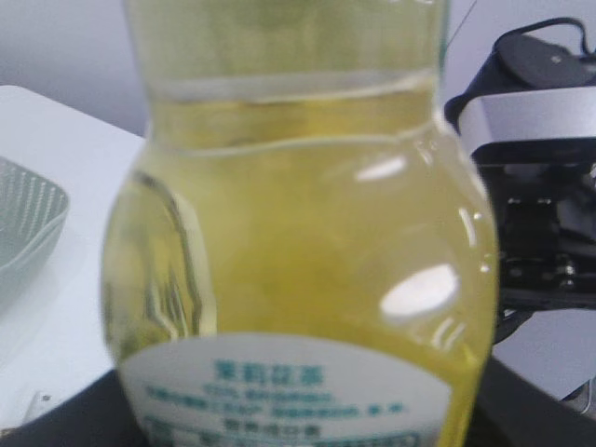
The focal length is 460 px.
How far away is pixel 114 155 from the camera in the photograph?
0.68m

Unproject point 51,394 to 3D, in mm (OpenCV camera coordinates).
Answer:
(-212, 161, 398)

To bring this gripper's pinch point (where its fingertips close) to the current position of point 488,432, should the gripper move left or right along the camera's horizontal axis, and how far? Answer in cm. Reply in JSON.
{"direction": "right", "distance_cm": 2.5}

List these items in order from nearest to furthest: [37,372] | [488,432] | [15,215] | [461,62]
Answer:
[488,432] → [37,372] → [15,215] → [461,62]

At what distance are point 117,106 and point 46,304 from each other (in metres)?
0.43

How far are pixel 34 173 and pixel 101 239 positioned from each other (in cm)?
11.7

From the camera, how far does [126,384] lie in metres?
0.08

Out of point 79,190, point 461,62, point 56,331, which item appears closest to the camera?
point 56,331

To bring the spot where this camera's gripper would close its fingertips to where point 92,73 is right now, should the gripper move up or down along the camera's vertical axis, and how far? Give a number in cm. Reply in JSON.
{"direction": "up", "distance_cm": 25.4}

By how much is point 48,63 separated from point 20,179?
14.74 inches

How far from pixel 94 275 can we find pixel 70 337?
81mm

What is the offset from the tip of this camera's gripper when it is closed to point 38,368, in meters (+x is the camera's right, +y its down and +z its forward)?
(-0.232, 0.111, 0.290)

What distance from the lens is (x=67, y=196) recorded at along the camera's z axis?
0.46m

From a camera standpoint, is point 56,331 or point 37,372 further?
point 56,331

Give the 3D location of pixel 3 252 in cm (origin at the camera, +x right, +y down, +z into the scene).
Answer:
(-30.6, 4.7, 48.0)

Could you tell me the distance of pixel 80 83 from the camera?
2.514 feet

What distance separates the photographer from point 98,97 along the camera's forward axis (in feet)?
2.55

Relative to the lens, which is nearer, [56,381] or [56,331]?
[56,381]

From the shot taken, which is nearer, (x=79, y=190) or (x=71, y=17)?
(x=79, y=190)

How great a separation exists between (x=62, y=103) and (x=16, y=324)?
1.525 ft

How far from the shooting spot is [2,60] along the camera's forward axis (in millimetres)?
745

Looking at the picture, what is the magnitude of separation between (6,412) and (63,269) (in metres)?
0.16

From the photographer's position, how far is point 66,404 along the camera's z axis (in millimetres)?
72

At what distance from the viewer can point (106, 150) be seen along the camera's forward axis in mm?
679

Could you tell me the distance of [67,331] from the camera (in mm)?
447

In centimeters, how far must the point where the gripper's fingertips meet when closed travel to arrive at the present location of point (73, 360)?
38.9

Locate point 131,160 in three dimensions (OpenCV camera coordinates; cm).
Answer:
(-24.6, -7.0, 68.2)
